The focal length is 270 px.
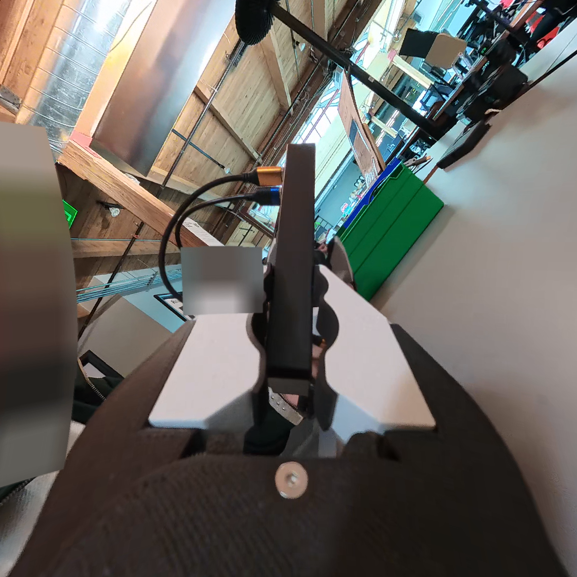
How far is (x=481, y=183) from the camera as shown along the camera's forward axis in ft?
1.215

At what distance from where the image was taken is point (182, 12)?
2075 mm

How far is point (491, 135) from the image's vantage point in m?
0.480

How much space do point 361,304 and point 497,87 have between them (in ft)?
2.227

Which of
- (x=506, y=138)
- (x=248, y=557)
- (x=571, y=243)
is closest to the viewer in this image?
(x=248, y=557)

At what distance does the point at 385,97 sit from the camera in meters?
1.456

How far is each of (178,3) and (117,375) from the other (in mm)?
2703

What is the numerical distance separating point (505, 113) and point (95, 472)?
27.90 inches

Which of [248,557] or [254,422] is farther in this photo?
[254,422]

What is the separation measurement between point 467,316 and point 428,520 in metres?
0.205

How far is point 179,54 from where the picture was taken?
2.120m

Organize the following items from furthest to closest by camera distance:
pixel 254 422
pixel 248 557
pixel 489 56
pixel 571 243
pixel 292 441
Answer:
pixel 489 56 > pixel 292 441 > pixel 571 243 > pixel 254 422 > pixel 248 557

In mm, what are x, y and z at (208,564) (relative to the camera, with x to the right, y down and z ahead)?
(-12, 41, 40)

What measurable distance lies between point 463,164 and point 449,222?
23.3 cm

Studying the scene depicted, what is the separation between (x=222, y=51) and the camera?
3569mm

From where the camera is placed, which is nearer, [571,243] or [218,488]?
[218,488]

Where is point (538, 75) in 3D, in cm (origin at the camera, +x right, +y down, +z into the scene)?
(43.1, -36.6, 46.7)

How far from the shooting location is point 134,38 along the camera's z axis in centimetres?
208.3

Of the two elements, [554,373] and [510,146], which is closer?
[554,373]

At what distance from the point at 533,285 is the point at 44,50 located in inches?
100.16

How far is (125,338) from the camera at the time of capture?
14.438 ft

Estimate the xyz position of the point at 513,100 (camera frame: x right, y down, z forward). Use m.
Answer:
(0.424, -0.353, 0.510)

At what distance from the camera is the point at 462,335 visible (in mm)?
202
